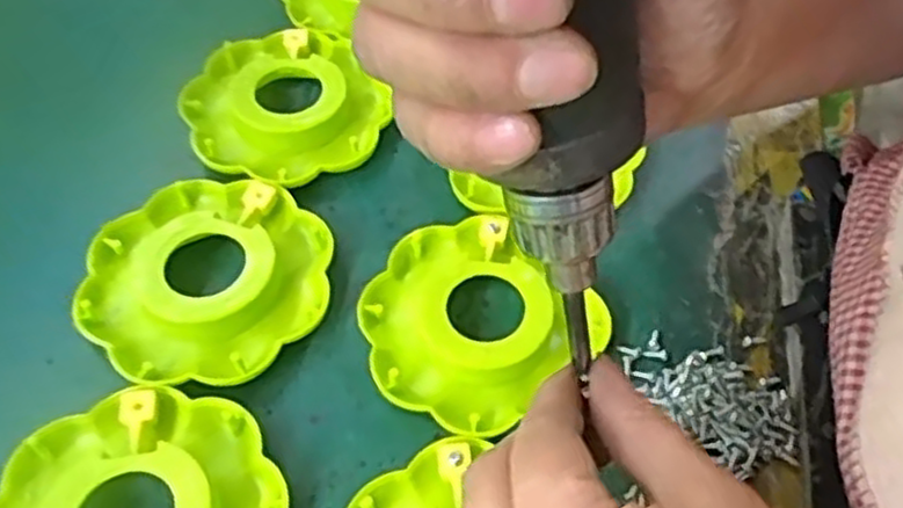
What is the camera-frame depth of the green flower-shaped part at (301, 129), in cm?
35.1
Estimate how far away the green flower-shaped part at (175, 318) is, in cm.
29.9
